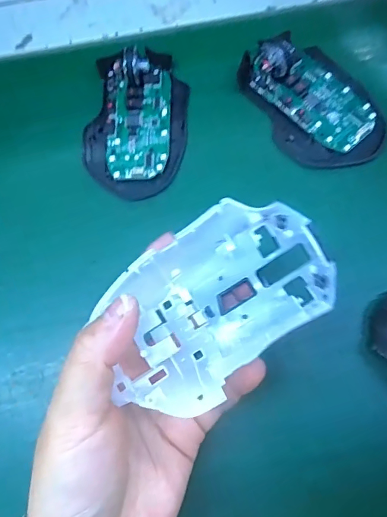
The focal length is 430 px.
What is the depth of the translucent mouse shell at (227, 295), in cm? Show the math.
Edges: (112, 394), (310, 222)
True size ≈ 12.2 cm
Apparent size = √((310 - 112)² + (394 - 222)²) = 262 px
Distance from the camera = focal length · true size / apparent size = 430 · 12.2 / 262 = 20.0 cm
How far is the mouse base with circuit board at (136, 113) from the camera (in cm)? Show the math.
Edges: (136, 45), (136, 201)
True size ≈ 11.3 cm
Apparent size = 201 - 45 = 156 px
Distance from the camera = focal length · true size / apparent size = 430 · 11.3 / 156 = 31.1 cm
